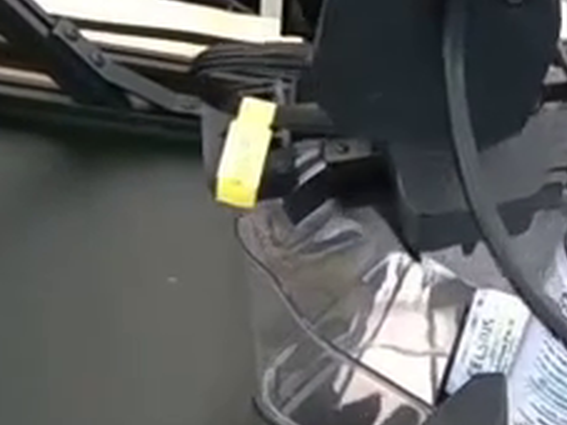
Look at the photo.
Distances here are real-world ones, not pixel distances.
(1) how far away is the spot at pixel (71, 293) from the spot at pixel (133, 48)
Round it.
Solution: They're about 21 cm apart.
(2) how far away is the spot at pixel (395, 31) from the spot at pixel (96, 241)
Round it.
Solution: They're about 31 cm apart.
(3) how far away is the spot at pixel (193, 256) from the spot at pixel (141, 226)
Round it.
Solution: They're about 4 cm apart.
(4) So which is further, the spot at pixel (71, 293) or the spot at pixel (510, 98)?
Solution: It would be the spot at pixel (71, 293).
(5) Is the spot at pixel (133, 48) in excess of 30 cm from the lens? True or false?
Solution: true
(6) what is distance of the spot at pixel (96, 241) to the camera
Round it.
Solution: That's 48 cm.
